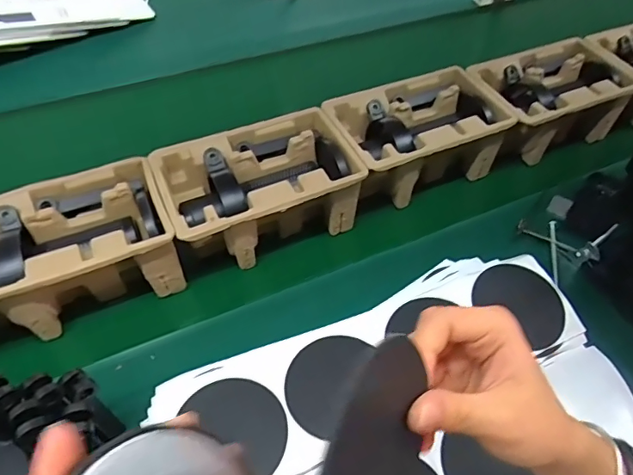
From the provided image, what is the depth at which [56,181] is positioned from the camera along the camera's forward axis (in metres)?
0.565

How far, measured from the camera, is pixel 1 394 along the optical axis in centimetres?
36.5

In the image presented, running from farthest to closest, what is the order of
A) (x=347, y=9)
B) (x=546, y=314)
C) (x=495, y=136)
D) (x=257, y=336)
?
1. (x=347, y=9)
2. (x=495, y=136)
3. (x=257, y=336)
4. (x=546, y=314)

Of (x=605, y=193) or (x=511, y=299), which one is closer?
(x=511, y=299)

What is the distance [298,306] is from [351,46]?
0.746 m

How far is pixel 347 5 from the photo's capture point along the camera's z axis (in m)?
1.031

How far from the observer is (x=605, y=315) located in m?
0.567

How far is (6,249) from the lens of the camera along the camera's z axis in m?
0.505

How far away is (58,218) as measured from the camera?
1.817ft

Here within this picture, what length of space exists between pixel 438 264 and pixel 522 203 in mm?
141

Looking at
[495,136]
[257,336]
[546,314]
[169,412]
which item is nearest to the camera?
[169,412]

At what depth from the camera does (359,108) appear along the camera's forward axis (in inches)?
25.27

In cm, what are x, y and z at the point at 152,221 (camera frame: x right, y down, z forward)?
(-17.3, -1.7, 53.0)

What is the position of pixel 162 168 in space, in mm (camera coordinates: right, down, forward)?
(-180, -81, 587)

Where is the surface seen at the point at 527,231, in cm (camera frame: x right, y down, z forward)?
(26.9, -0.8, 59.9)

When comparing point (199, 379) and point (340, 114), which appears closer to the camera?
point (199, 379)

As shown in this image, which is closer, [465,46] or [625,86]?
[625,86]

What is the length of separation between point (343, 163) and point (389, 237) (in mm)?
150

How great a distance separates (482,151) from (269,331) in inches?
14.64

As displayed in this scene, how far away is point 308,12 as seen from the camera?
1058 mm

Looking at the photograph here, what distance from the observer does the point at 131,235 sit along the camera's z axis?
1.775ft

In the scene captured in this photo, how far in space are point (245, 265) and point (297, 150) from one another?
0.521 feet

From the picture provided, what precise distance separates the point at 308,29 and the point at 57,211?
2.378ft
